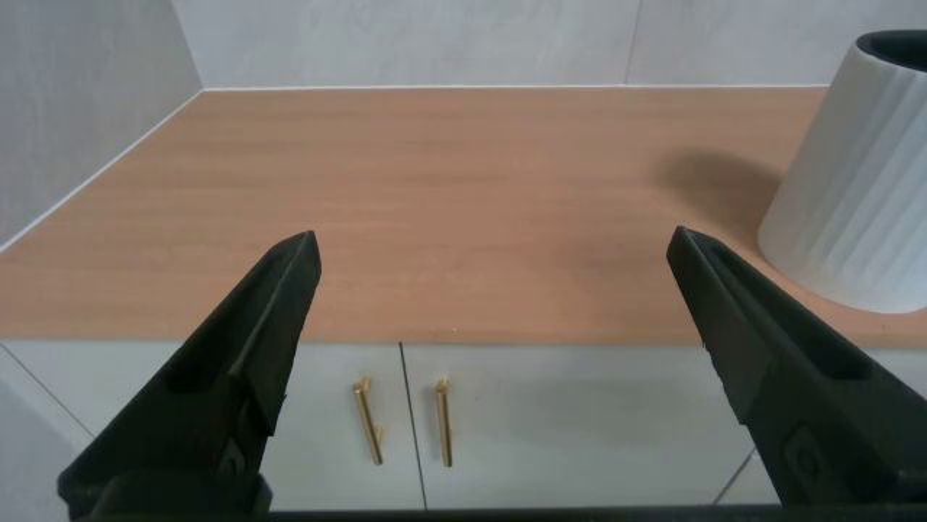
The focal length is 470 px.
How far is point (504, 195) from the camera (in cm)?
57.2
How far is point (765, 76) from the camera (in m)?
0.85
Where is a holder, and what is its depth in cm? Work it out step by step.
Position in the image: (855, 189)
Edges: (842, 61), (842, 303)
Size in pixels = 303 - 61 = 242 px
Actual size: about 20.9 cm
Depth = focal length * actual size / size in pixels = 470 * 20.9 / 242 = 40.6 cm
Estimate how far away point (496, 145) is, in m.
0.68
